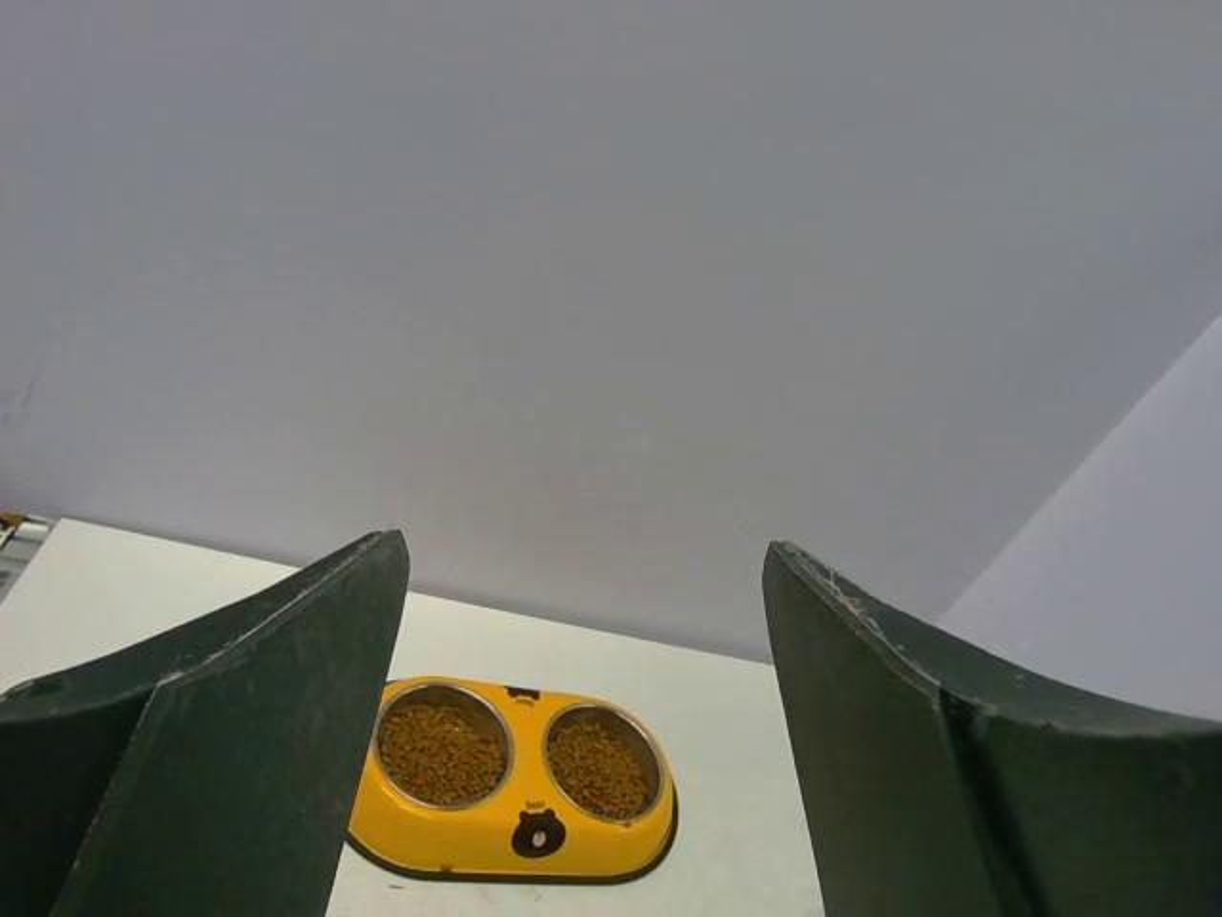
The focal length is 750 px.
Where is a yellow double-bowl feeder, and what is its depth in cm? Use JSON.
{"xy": [524, 831], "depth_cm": 68.7}
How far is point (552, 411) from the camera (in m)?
0.809
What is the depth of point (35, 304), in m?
0.660
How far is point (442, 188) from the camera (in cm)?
65.5
